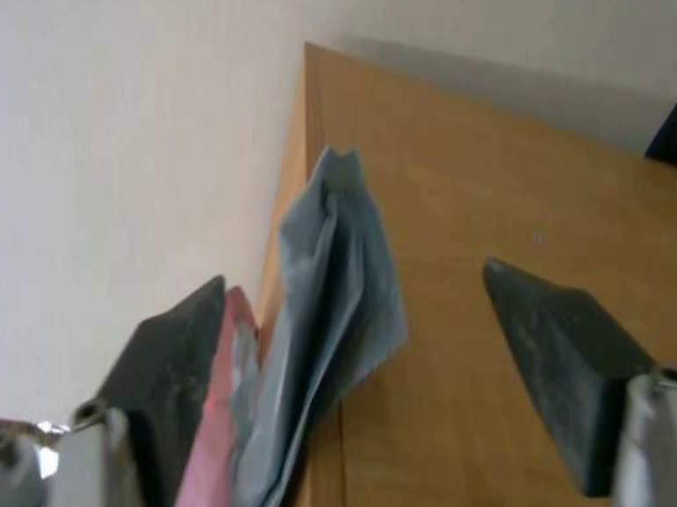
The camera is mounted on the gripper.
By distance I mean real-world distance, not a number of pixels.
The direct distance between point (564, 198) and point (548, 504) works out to 22 centimetres.
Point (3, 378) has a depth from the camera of 55 centimetres.
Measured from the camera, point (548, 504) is 17 centimetres away.
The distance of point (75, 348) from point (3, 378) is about 11 centimetres.
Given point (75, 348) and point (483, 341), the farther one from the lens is point (75, 348).
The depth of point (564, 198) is 34 centimetres.
